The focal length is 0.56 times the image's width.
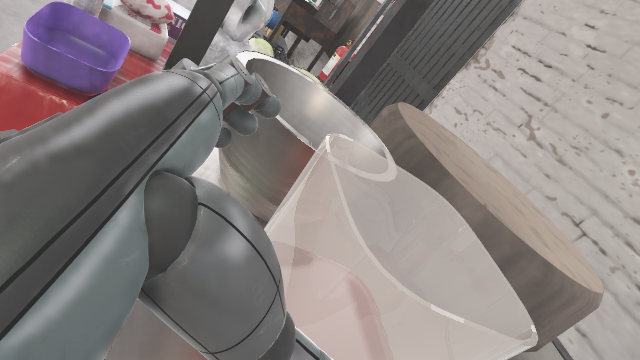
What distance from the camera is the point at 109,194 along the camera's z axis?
0.071 m

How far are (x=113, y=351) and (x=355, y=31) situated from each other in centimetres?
374.2

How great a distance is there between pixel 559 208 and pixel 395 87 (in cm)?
157.7

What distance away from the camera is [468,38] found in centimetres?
232.2

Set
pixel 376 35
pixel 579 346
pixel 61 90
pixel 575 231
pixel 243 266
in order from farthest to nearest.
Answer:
pixel 575 231
pixel 579 346
pixel 61 90
pixel 376 35
pixel 243 266

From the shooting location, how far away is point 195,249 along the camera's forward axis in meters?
0.084

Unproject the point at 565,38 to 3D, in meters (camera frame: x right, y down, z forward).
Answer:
(1.146, -0.661, 1.713)

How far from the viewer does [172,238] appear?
82mm

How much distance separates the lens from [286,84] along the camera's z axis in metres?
0.439

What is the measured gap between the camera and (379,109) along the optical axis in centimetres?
281.5

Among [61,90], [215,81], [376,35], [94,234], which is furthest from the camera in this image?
[61,90]

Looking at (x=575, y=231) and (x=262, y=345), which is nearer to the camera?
(x=262, y=345)

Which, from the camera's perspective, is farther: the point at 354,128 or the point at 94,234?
the point at 354,128

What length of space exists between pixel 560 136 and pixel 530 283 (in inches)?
56.00

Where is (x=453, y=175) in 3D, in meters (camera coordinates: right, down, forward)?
(0.157, -0.005, 0.430)

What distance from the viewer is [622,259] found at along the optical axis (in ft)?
4.016

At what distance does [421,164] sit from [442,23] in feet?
8.252

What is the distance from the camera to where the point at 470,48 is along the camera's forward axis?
7.456ft

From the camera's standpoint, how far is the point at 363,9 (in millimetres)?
3627

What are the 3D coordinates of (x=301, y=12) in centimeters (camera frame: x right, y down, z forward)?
(-16.7, -151.1, 330.9)

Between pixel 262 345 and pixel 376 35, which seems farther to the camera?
pixel 376 35

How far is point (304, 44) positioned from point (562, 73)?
351.4cm

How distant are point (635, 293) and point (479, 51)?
1476 mm
